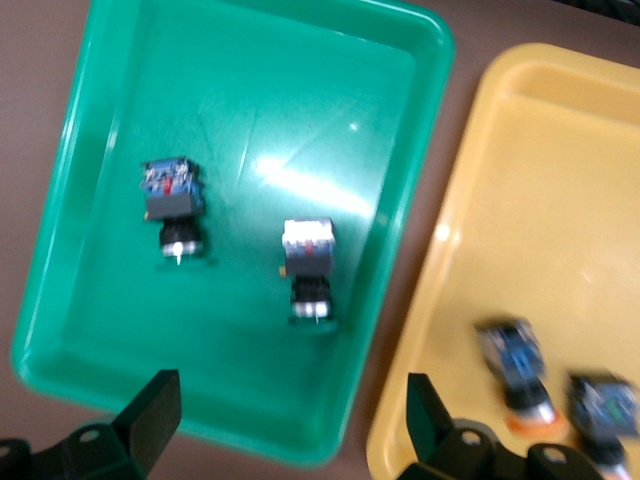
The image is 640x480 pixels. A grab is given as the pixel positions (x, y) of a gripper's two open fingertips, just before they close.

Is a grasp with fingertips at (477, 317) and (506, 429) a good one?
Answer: Yes

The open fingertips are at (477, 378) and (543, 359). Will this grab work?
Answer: Yes

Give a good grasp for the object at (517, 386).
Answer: [[469, 381], [551, 361]]

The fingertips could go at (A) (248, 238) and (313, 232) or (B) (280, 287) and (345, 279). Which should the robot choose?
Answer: B

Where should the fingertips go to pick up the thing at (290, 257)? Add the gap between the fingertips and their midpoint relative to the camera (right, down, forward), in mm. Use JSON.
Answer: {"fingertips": [[273, 273], [347, 271]], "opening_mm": 56, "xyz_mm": [-9, 23, 290]}

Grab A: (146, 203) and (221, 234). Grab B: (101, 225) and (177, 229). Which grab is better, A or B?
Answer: A

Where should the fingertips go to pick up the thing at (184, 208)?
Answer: [[172, 265], [195, 154]]

